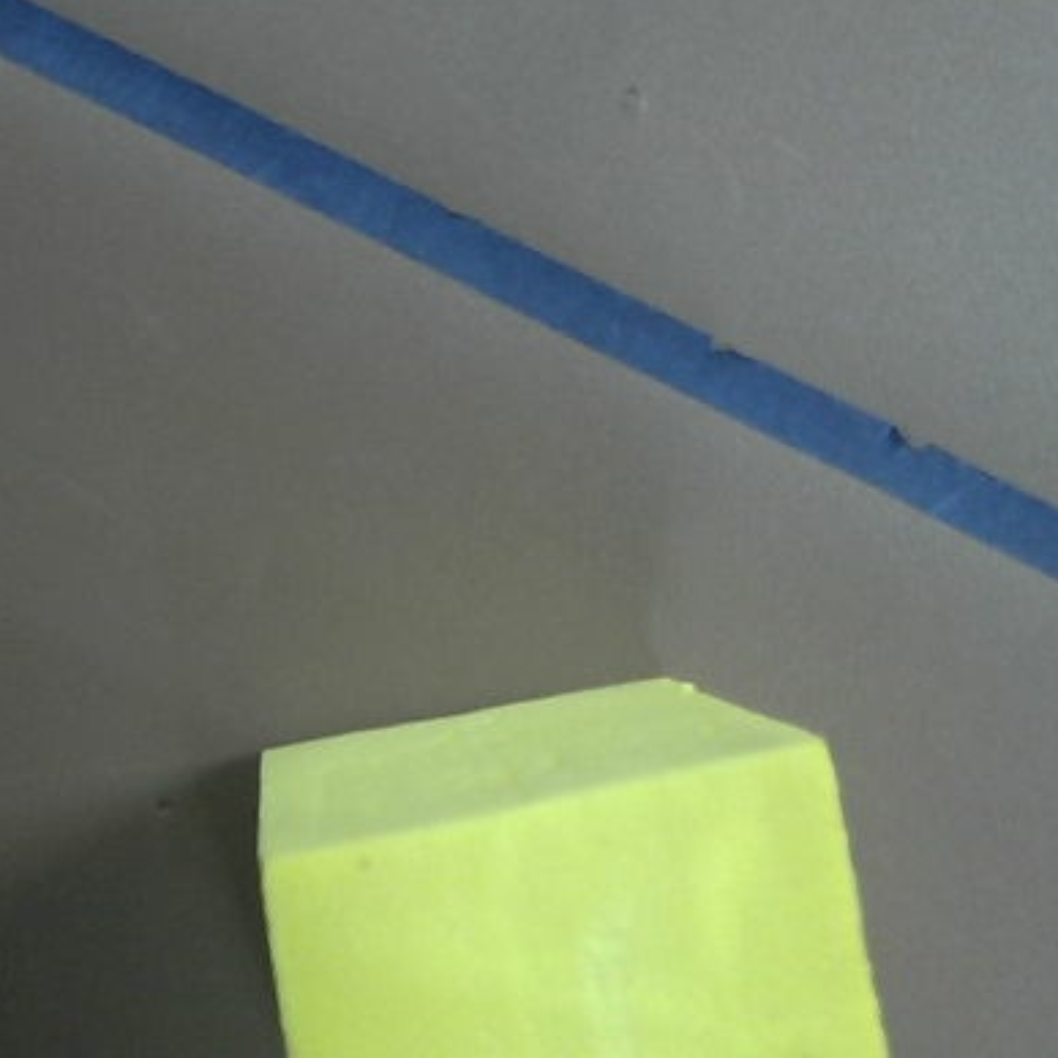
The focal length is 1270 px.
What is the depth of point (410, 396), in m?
0.195
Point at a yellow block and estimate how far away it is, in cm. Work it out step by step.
Pixel: (595, 873)
Opposite edges: (263, 868), (849, 868)
Apparent size = 849 − 263 = 586 px
Real size ≈ 6.2 cm
Distance = focal length × real size / apparent size = 1270 × 6.2 / 586 = 13.4 cm
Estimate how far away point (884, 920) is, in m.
0.191
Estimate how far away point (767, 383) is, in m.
0.195
